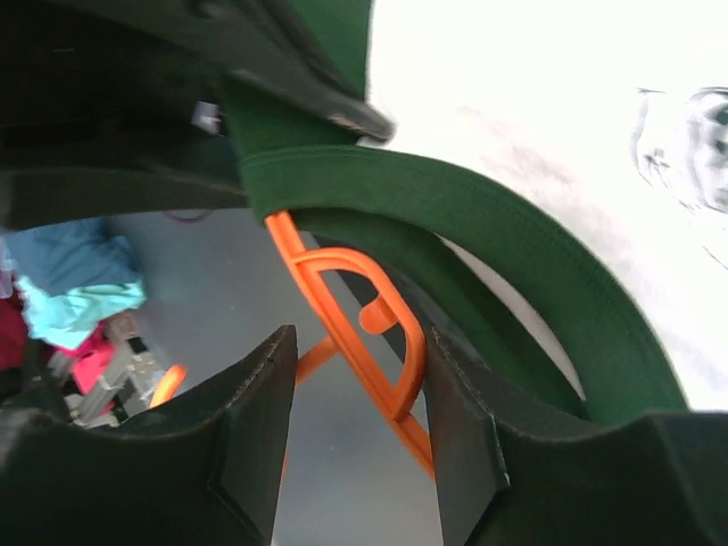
Measured point to point, the surface at <348, 338> and the surface at <281, 44> are 9.9 cm apart.
The segment joining the surface at <50, 87> and the surface at <26, 71> has a length of 0.8 cm.
The 3D distance between the surface at <181, 275> and the surface at <200, 299> comes to 5.2 cm.
In the comparison between the surface at <200, 299> and the surface at <27, 145>, the closer to the camera is the surface at <27, 145>.
